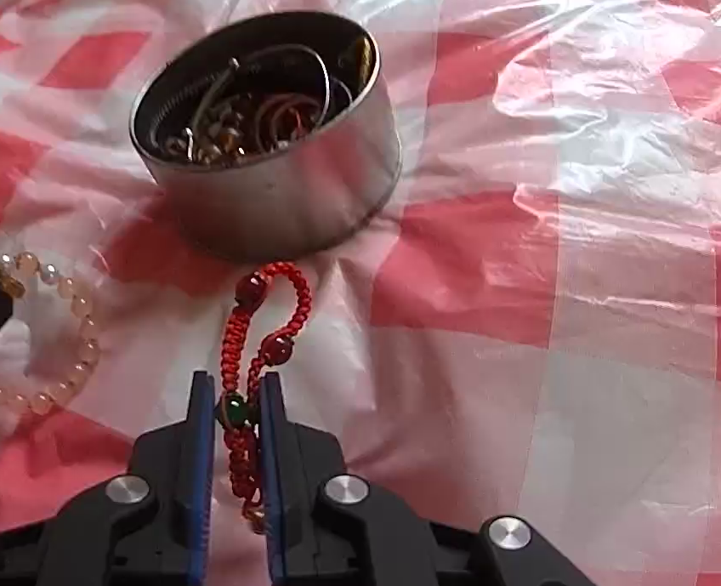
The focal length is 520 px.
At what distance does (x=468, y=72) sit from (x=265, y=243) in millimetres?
120

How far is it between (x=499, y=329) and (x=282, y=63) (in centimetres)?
12.8

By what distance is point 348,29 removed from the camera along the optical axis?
0.186 m

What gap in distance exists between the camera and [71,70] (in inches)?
10.00

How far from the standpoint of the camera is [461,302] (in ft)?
0.500

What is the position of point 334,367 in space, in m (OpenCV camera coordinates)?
(-0.007, 0.021, 0.150)

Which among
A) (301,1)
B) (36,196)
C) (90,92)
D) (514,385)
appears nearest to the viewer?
(514,385)

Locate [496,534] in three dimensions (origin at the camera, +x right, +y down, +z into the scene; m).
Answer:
(0.023, 0.037, 0.074)

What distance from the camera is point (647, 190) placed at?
0.163 meters

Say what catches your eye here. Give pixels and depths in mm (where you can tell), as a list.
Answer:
- sheet (65, 365): 164 mm
- red braided cord bracelet (273, 314)

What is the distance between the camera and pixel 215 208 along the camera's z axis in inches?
6.59

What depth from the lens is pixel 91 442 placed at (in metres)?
0.148

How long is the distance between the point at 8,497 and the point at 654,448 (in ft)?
0.657

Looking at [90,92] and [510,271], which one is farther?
[90,92]

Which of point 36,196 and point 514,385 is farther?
point 36,196

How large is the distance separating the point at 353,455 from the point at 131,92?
0.704 feet

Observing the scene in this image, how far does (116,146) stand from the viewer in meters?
0.223

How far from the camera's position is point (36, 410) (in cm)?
15.5
